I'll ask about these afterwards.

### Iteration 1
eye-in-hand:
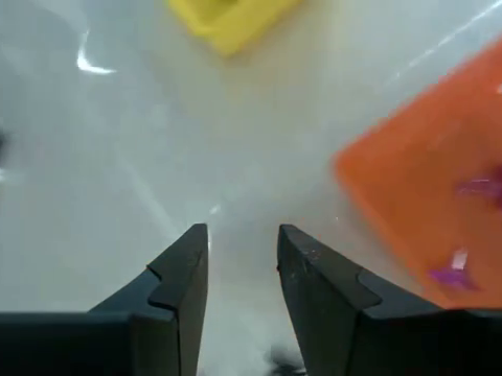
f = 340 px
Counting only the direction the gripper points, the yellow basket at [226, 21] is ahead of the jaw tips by 3.2 in.

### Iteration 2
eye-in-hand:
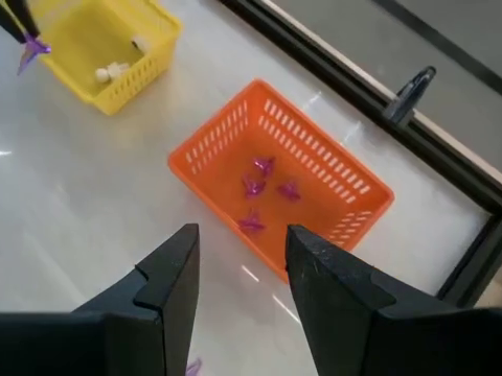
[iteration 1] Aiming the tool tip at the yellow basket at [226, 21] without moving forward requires 0.3 in to the left and 2.9 in up.

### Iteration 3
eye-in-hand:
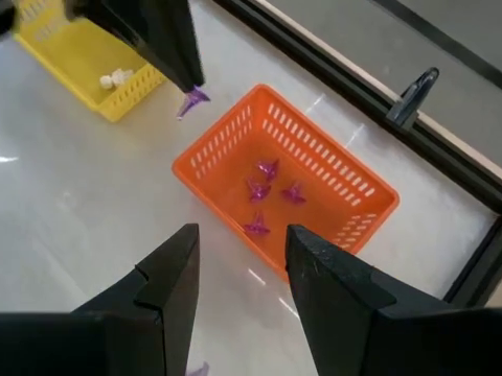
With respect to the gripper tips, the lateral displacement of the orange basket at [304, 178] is 2.8 in to the right.
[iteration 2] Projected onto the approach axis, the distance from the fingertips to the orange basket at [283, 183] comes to 8.3 in.
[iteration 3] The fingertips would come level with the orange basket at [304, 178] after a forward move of 8.4 in.
